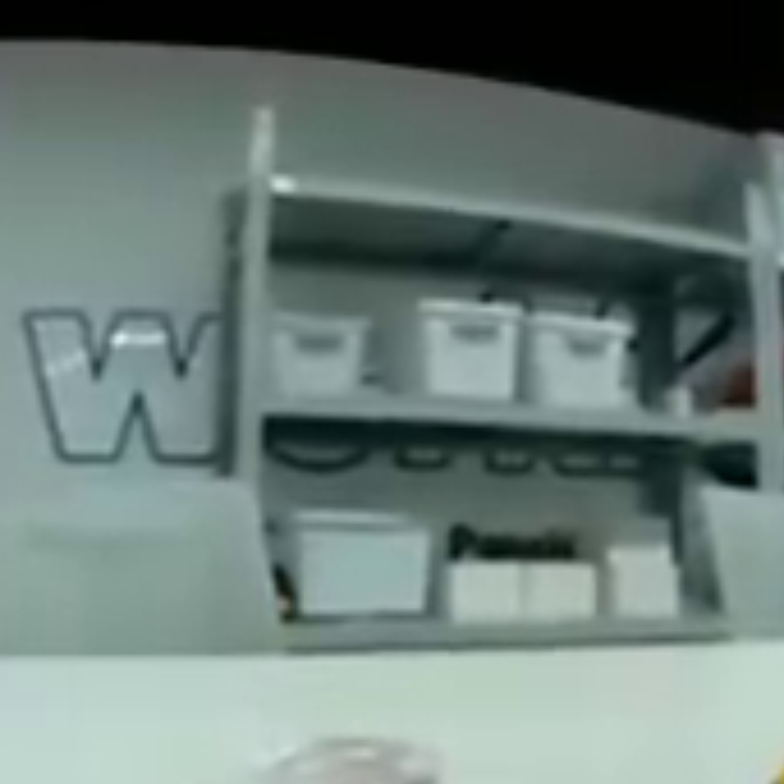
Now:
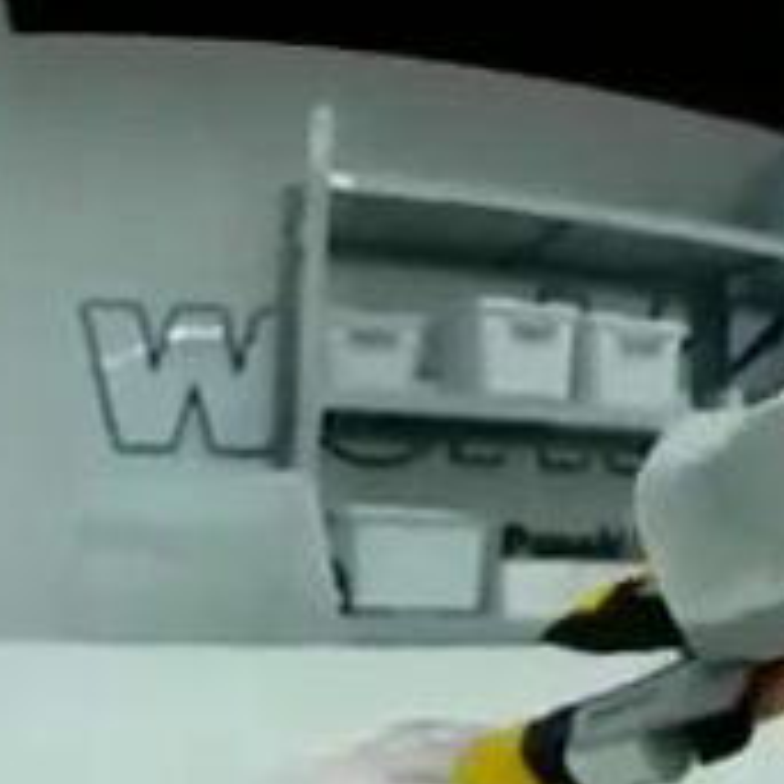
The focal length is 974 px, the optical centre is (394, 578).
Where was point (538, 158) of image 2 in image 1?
[482, 159]
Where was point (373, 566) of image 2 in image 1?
[318, 572]
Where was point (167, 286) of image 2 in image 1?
[109, 294]
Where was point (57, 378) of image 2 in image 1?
[0, 387]
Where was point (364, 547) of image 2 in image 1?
[308, 553]
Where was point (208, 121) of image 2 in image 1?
[150, 127]
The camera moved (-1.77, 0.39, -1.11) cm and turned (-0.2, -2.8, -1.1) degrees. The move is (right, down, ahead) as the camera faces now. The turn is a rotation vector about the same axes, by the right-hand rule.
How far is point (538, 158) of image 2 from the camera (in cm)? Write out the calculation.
Same point in image 1: (482, 159)
Lens distortion: too large to triangulate
Depth by eye ≈ 326.2 cm
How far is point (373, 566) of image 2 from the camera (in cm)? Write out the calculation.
Same point in image 1: (318, 572)
Lens distortion: small
Corrected for the turn = (318, 572) rotated by (0.2, 2.8, 1.1) degrees = (366, 568)
Parallax in x = 366 − 373 = -7 px, too small to triangulate
Depth by eye ≈ 269.3 cm
